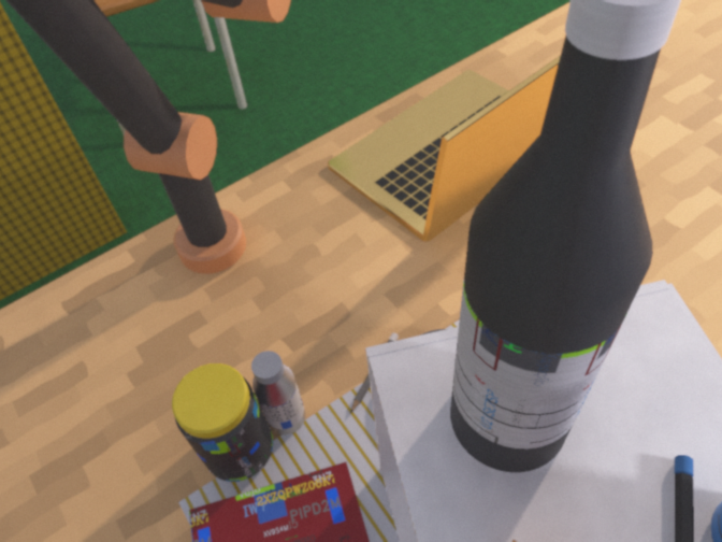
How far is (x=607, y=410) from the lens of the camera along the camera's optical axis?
423 mm

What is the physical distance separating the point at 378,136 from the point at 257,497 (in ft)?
1.822

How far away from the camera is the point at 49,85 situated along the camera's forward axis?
88.86 inches

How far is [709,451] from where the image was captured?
40.3cm

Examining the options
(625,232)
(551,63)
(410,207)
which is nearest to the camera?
(625,232)

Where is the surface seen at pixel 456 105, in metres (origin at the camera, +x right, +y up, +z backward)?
(0.147, 0.256, -0.988)

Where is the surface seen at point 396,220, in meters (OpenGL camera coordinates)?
(0.049, 0.068, -0.866)

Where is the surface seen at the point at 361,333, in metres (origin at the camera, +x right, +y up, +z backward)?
(0.000, -0.076, -0.764)

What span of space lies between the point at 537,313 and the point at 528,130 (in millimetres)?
606

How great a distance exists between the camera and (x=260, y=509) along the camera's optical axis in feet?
2.077

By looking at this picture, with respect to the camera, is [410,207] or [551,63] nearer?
[551,63]

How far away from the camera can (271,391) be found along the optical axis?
61.6 centimetres

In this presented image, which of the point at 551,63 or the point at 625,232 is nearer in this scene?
the point at 625,232

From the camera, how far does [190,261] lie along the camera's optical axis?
0.816 m

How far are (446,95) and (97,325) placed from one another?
2.045ft

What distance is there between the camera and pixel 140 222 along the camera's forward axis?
181.2 cm

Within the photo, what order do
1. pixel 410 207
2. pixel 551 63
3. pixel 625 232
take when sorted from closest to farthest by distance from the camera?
pixel 625 232 → pixel 551 63 → pixel 410 207

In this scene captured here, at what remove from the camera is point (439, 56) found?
7.171 feet

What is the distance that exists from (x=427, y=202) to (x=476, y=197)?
66 millimetres

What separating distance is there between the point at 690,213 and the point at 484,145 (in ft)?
1.012

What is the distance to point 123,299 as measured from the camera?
820 mm

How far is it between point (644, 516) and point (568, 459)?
0.051m
